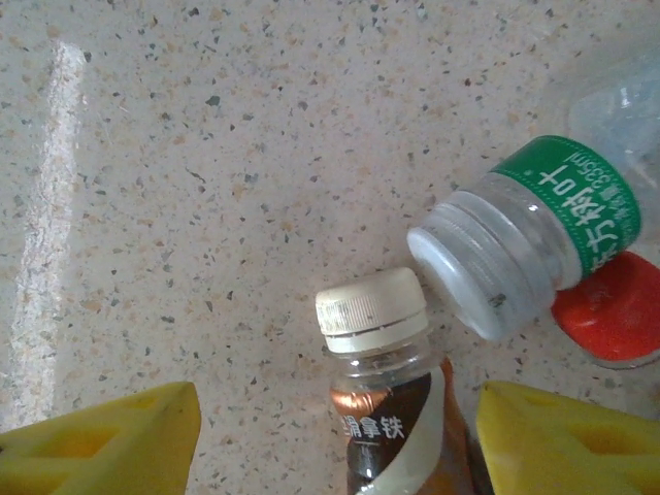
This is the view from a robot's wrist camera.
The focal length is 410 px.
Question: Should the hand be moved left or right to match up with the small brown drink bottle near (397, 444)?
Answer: right

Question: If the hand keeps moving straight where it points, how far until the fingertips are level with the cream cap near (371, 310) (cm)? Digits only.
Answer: 2.3

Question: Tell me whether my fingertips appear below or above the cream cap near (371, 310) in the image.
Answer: below

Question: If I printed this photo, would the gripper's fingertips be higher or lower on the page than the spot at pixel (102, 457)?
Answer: higher

